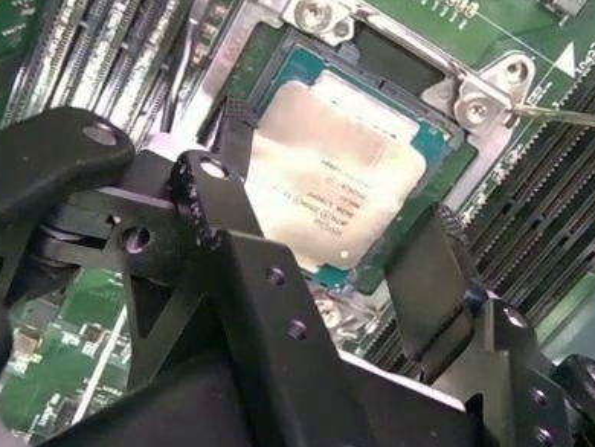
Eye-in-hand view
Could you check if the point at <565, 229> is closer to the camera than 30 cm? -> yes
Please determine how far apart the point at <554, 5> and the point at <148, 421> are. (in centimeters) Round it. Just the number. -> 13
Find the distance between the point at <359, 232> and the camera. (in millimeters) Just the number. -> 163
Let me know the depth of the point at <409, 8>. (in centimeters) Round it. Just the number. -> 14
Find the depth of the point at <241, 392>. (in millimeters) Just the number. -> 75
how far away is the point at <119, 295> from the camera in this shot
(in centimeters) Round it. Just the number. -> 18
